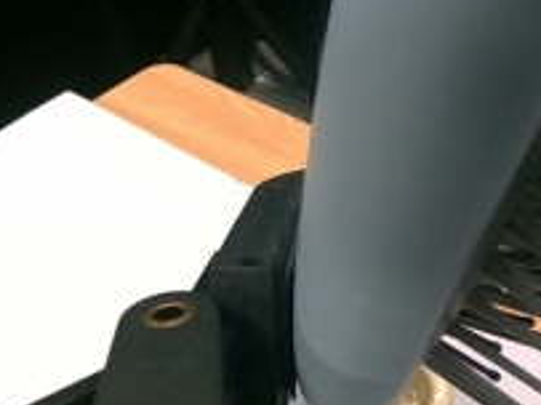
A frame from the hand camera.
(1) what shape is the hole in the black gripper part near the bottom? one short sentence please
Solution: the hole is round.
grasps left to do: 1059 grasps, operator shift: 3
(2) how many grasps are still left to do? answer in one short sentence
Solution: there are 1059 grasps left to do.
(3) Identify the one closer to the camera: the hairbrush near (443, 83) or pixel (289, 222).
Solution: The hairbrush near (443, 83)
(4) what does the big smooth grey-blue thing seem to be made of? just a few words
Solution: smooth plastic, by the look of it
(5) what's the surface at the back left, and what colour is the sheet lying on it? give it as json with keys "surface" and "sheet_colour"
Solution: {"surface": "wood-look tabletop", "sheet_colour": "white"}
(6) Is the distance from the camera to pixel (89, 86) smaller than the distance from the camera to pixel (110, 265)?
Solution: No
